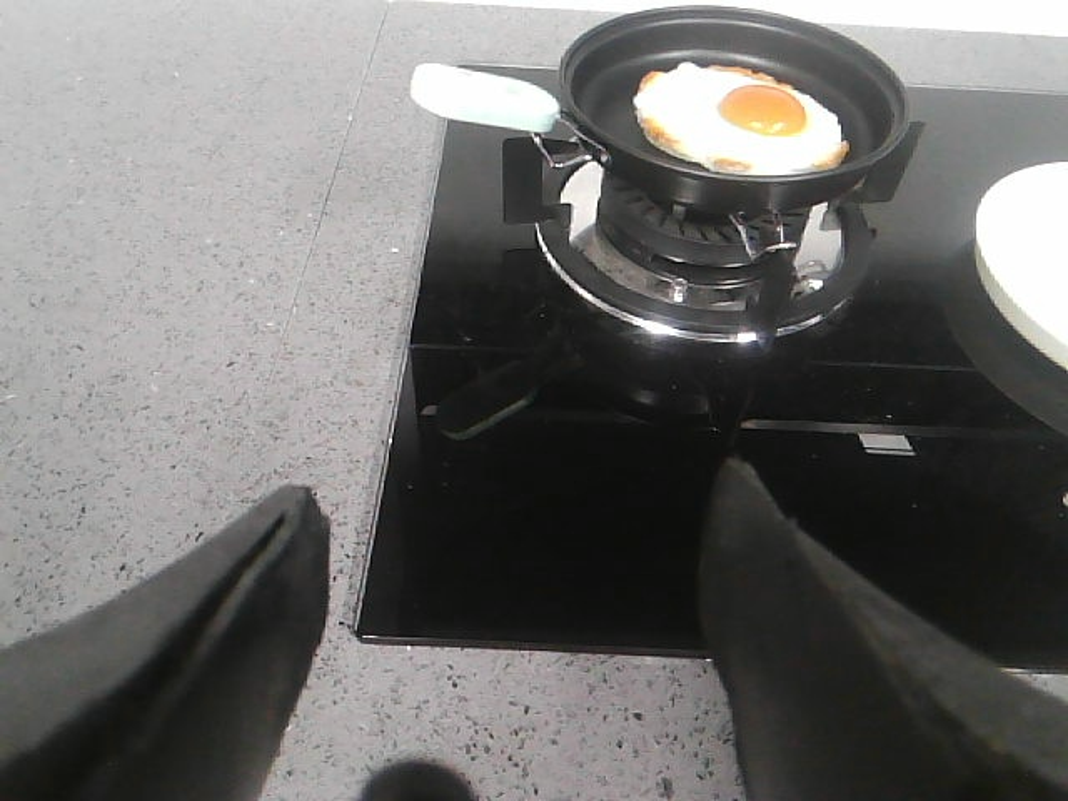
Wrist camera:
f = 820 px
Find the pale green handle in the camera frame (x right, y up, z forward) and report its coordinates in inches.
(-1.3, 4.2, 12.8)
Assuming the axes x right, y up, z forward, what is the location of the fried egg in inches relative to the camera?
(3.5, 4.7, 15.6)
